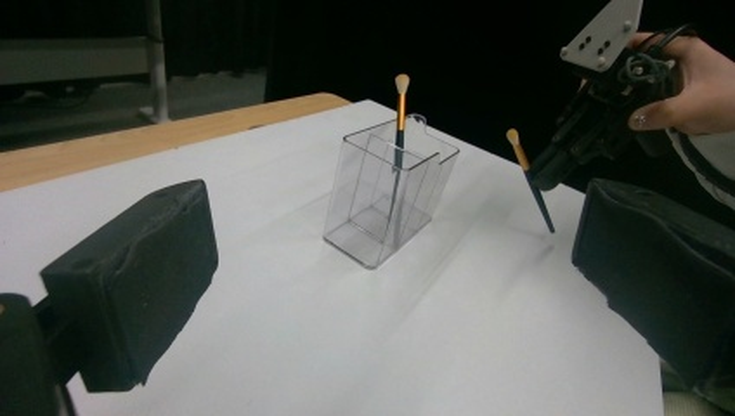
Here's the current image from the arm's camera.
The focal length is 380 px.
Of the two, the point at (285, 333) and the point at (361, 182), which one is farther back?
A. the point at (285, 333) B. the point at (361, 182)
B. the point at (361, 182)

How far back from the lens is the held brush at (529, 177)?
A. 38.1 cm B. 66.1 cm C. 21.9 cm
A. 38.1 cm

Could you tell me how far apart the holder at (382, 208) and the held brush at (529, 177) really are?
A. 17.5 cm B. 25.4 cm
A. 17.5 cm

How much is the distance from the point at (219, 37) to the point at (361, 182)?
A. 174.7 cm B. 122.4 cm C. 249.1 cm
C. 249.1 cm

